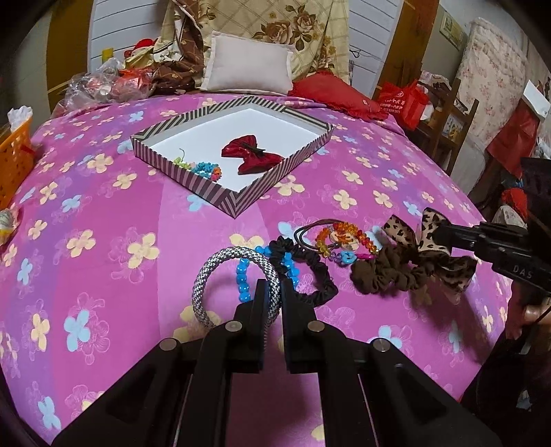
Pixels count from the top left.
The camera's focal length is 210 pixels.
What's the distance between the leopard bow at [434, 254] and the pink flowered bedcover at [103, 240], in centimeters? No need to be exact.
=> 33cm
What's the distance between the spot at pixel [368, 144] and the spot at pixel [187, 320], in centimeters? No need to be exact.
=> 55cm
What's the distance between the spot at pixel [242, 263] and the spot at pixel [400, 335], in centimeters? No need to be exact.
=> 17cm
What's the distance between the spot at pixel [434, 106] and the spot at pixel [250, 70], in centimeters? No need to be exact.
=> 111cm
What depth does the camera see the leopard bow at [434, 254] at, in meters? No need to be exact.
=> 0.15m
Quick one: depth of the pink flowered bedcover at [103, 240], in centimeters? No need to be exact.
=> 17cm
